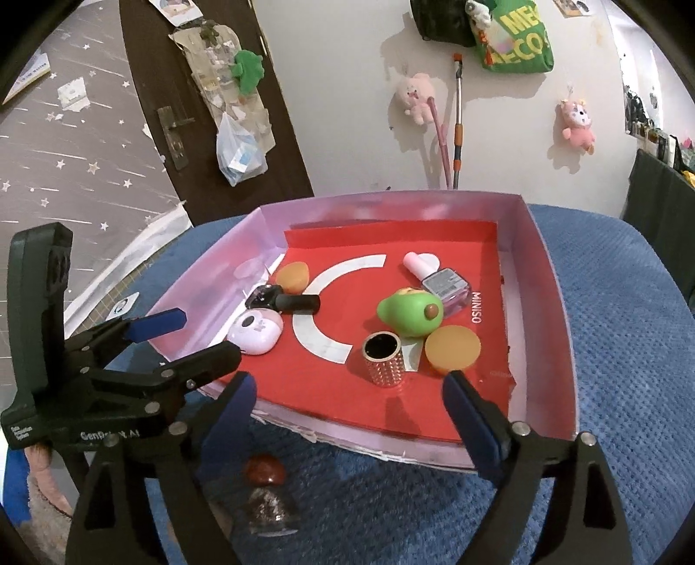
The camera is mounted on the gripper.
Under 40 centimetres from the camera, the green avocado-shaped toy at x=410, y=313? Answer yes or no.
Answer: Yes.
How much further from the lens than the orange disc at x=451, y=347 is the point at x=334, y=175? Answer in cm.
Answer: 120.5 centimetres.
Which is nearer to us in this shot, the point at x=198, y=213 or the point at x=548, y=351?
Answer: The point at x=548, y=351.
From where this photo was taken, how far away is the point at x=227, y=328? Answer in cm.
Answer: 26.4 centimetres.
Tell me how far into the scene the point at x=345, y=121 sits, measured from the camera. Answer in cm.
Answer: 111.1 centimetres.
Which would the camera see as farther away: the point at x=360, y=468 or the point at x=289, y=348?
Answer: The point at x=289, y=348.
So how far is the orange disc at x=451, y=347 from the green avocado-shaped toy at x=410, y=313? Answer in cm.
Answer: 3.6 centimetres.
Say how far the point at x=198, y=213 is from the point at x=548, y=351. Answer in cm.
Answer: 101.3 centimetres.
